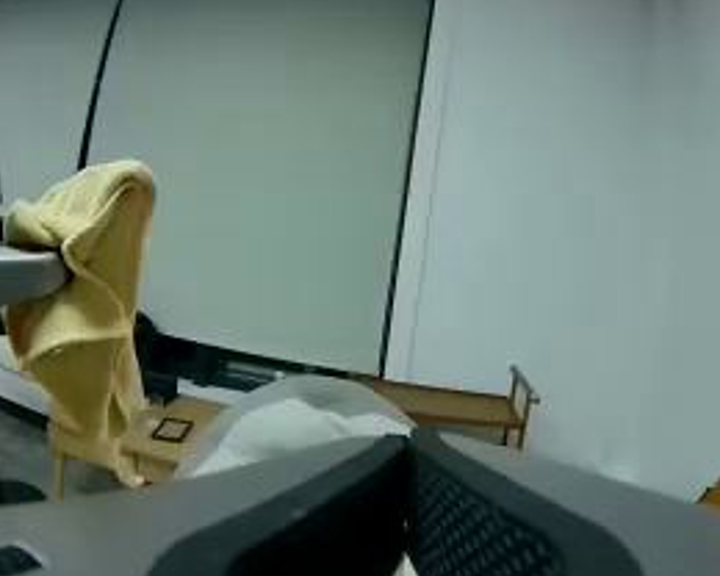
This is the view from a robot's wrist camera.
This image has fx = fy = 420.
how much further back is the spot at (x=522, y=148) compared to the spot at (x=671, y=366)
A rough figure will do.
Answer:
The spot at (x=522, y=148) is more remote from the camera than the spot at (x=671, y=366) by 0.3 metres.
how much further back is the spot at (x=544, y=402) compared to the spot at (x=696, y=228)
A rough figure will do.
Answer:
The spot at (x=544, y=402) is more remote from the camera than the spot at (x=696, y=228) by 0.4 metres.
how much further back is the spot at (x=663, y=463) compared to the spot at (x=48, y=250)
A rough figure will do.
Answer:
The spot at (x=663, y=463) is more remote from the camera than the spot at (x=48, y=250) by 1.0 metres.
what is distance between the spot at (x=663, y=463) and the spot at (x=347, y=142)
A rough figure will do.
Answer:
The actual distance between the spot at (x=663, y=463) and the spot at (x=347, y=142) is close to 1.8 metres.
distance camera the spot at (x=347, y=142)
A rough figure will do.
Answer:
The depth of the spot at (x=347, y=142) is 1.8 metres.
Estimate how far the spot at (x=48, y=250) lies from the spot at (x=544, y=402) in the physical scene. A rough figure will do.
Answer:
As the crow flies, the spot at (x=544, y=402) to the spot at (x=48, y=250) is 1.8 metres.
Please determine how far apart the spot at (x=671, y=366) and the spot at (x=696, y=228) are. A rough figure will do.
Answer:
Straight-line distance, the spot at (x=671, y=366) to the spot at (x=696, y=228): 0.5 metres.
